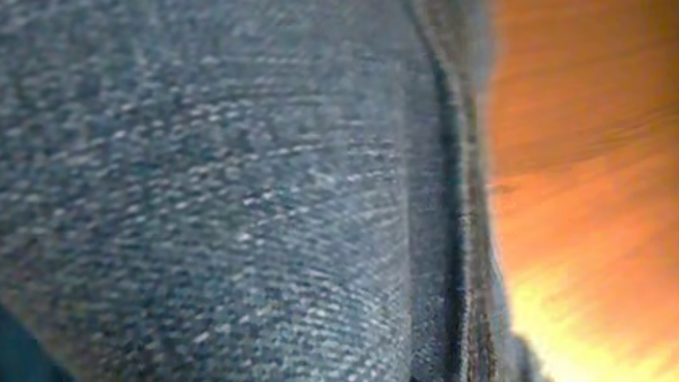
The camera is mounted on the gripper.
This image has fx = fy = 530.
depth of the point at (x=594, y=152)
Report lengths in centimeters. Format: JSON
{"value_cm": 48.2}
depth of the point at (x=547, y=159)
Report lengths in centimeters. Format: JSON
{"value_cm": 45.0}
depth of the point at (x=608, y=227)
Report lengths in centimeters. Format: JSON
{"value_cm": 48.8}
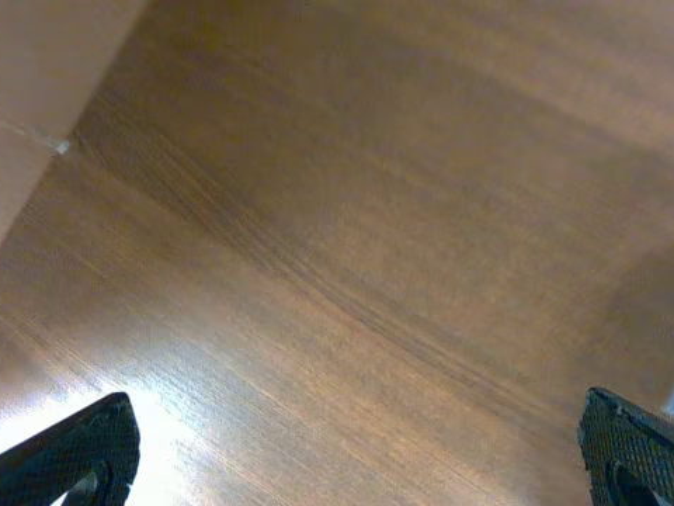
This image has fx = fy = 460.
depth of the point at (x=433, y=304)
Report lengths in centimeters. Format: JSON
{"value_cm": 41.9}
depth of the point at (x=76, y=366)
Report lengths in centimeters. Format: JSON
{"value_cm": 49.8}
depth of the point at (x=256, y=93)
Report lengths in centimeters. Format: JSON
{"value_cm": 49.8}
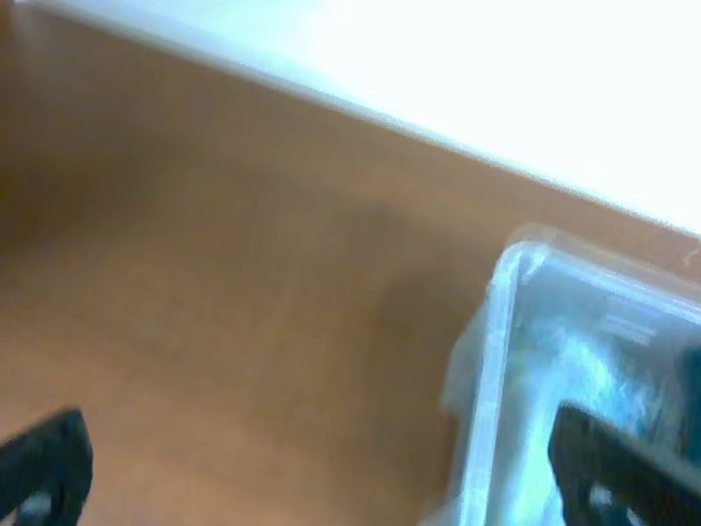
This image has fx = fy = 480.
depth of the point at (x=155, y=75)
Report lengths in centimeters. Format: JSON
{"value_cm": 57.1}
depth of the point at (x=393, y=417)
Report lengths in centimeters. Format: JSON
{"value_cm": 40.9}
depth of the point at (x=352, y=310)
Report lengths in centimeters. Format: JSON
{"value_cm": 45.6}
